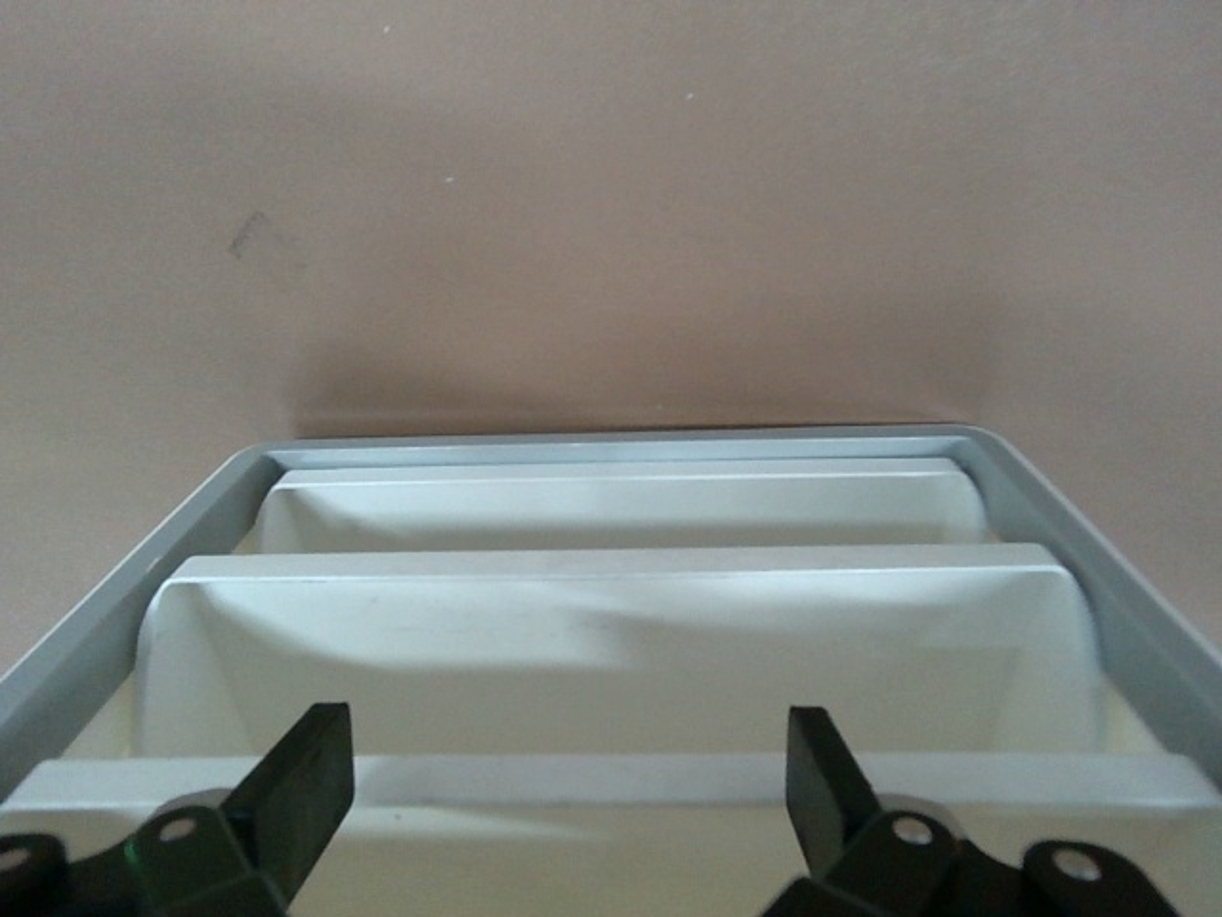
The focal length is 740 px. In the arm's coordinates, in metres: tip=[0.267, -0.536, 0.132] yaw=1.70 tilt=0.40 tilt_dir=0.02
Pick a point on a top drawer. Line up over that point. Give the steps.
Top drawer: at (573, 782)
Going straight down, the gripper lands at: (570, 746)
Gap right in the picture: about 0.003 m
Gap up in the picture: about 0.005 m (measured in the arm's xy plane; from this camera angle, the point appears below the landing spot)
Picture right, in the arm's axes = (cos(yaw), sin(yaw)) = (cos(1.70), sin(1.70)) = (-0.129, 0.992)
Picture up, in the arm's axes = (-sin(yaw), cos(yaw)) = (-0.992, -0.129)
Move = gap right * picture right + gap up * picture up = 0.003 * (-0.129, 0.992) + 0.005 * (-0.992, -0.129) = (-0.005, 0.002) m
Target = tip + move = (0.267, -0.536) + (-0.005, 0.002) = (0.262, -0.534) m
Distance to move = sqrt((-0.005)^2 + 0.002^2) = 0.005 m
Lined up already (within 0.02 m)? 0.005 < 0.02, so yes
